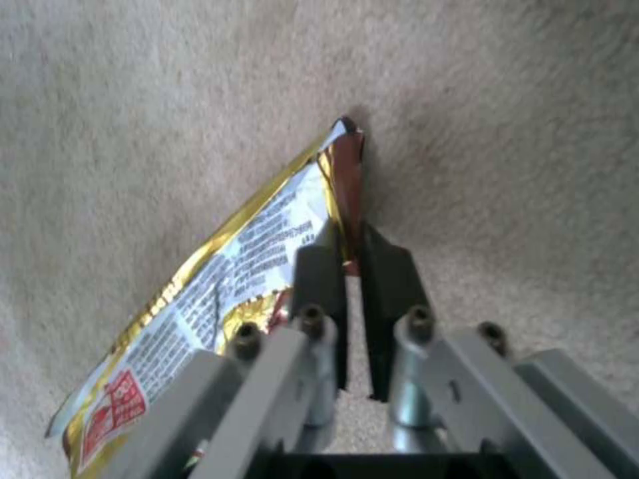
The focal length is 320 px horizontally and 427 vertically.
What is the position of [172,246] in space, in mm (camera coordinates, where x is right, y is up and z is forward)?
(-98, -4, 215)

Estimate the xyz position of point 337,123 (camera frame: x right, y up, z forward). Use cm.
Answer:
(0.8, 4.0, 15.3)

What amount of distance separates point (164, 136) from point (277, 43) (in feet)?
0.298

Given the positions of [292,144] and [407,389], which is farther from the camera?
[292,144]

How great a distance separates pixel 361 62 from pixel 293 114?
3.9 centimetres

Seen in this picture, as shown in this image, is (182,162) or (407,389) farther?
(182,162)

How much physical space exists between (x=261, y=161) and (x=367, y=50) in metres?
0.070

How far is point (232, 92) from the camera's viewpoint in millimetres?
179

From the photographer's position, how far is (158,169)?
20.9cm

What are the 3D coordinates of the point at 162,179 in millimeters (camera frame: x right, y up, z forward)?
(-102, 28, 209)

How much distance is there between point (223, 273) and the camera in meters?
0.181

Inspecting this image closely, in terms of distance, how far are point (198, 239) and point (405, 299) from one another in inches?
5.80

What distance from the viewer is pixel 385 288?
0.104m

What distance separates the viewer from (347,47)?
14.7 cm

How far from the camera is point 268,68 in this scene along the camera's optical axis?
0.167 m

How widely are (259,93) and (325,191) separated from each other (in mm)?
58

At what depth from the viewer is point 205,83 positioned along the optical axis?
186 mm

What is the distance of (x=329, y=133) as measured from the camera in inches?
6.08

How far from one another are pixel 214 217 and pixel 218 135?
3.7 cm

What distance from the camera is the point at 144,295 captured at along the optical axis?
230 mm
